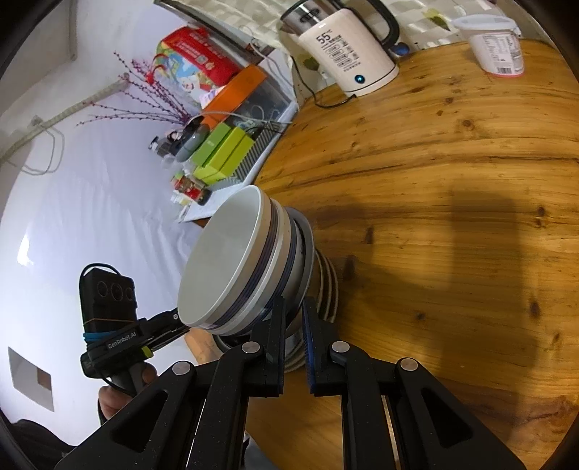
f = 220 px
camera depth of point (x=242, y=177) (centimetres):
58.0
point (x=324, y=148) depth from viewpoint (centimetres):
35.9
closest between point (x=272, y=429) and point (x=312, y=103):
point (x=272, y=429)
